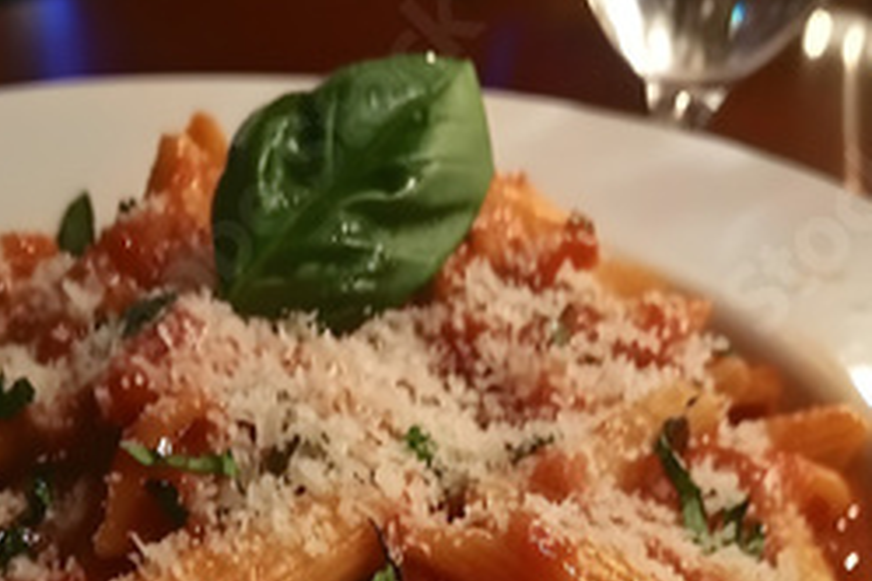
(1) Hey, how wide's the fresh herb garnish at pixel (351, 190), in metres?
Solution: Around 0.028 metres.
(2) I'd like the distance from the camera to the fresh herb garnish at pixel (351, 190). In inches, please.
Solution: Around 12.5 inches.
